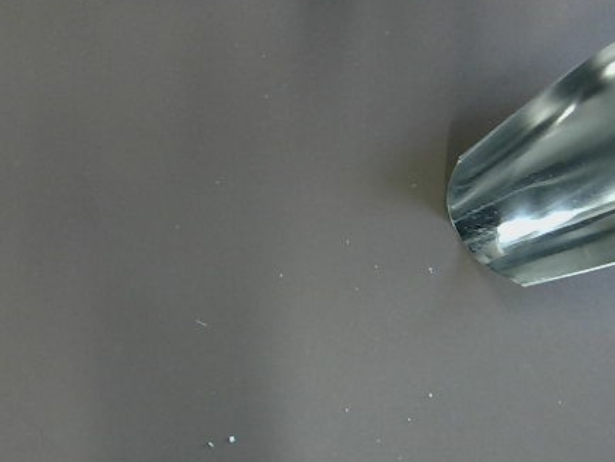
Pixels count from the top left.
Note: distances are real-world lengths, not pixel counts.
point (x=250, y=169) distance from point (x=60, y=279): 4.4 inches
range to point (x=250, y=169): 12.9 inches
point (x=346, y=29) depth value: 12.8 inches
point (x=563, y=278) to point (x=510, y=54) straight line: 4.5 inches
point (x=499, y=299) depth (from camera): 13.0 inches
